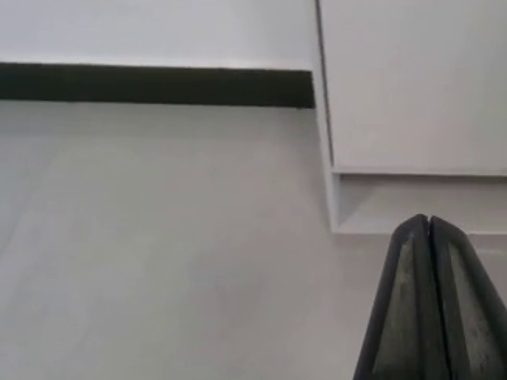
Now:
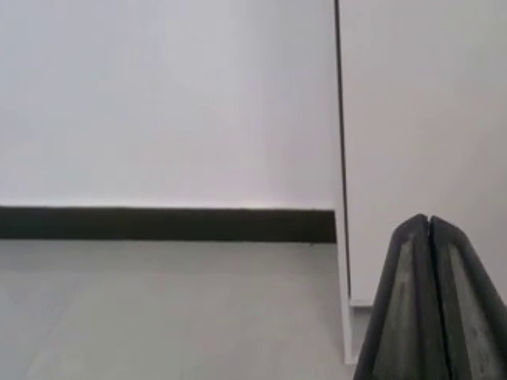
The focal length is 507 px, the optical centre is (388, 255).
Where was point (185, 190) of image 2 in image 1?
[156, 46]
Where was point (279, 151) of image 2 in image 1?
[256, 1]
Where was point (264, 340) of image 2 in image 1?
[247, 208]
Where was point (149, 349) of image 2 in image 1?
[130, 216]
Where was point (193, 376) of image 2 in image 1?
[175, 242]
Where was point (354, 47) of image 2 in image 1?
out of view
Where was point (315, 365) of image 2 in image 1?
[299, 233]
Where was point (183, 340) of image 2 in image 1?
[164, 207]
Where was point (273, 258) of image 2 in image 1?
[256, 124]
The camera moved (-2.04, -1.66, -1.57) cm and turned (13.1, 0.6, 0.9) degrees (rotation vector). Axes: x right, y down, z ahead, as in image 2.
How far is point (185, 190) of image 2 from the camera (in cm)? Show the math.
Same point in image 1: (156, 46)
Lens distortion: small
Corrected for the turn = (156, 46) rotated by (-13.1, -0.6, -0.9) degrees = (162, 175)
Disparity in x = 162 − 185 = -23 px
Pixels from centre = 162 − 388 = -226 px
Depth = (focal length × move right − pixels from centre × move ahead) ÷ disparity = (507 × (-2.04) − (-226) × (-1.57)) ÷ (-23) = (-1034.28 − 354.82) ÷ (-23) = -1389.1 ÷ (-23) = 60.4 cm
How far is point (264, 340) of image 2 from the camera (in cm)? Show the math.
Same point in image 1: (247, 208)
Lens distortion: small
Corrected for the turn = (247, 208) rotated by (-13.1, -0.6, -0.9) degrees = (241, 327)
Disparity in x = 241 − 264 = -23 px
Pixels from centre = 241 − 388 = -147 px
Depth = (focal length × move right − pixels from centre × move ahead) ÷ disparity = (507 × (-2.04) − (-147) × (-1.57)) ÷ (-23) = (-1034.28 − 230.79) ÷ (-23) = -1265.07 ÷ (-23) = 55.0 cm
